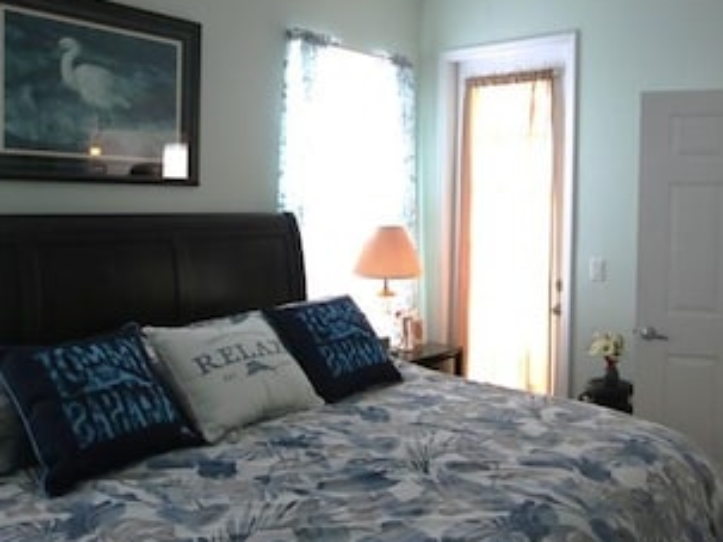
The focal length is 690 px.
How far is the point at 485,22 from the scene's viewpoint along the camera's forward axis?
396cm

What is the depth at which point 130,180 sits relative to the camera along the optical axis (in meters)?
2.98

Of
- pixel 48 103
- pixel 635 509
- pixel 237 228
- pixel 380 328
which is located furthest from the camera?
pixel 380 328

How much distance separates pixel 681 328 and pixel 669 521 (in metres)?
1.57

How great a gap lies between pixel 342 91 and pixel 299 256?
102 cm

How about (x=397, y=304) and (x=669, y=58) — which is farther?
(x=397, y=304)

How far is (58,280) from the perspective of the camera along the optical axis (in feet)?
8.83

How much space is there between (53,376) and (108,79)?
1355 millimetres

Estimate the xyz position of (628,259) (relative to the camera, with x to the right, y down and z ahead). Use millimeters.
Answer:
(1419, -67, 3489)

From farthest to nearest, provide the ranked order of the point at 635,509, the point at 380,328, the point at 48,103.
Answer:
the point at 380,328
the point at 48,103
the point at 635,509

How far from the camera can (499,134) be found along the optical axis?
401 centimetres

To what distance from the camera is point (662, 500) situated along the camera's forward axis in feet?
5.87

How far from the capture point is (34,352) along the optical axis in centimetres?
214

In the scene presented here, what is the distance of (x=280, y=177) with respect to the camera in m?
3.53

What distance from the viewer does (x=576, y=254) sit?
3.70 metres

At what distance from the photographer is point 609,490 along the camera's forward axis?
1.74 m

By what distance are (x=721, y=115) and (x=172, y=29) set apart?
2481 mm

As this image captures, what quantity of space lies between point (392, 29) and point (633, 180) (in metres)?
1.73

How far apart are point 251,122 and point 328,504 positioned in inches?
85.6

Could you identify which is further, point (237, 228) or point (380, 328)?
point (380, 328)

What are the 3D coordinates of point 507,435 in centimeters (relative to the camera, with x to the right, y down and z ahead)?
(46, 50, 214)

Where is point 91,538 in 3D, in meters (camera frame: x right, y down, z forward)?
(-0.56, 0.56, 1.61)

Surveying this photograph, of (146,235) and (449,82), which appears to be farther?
(449,82)
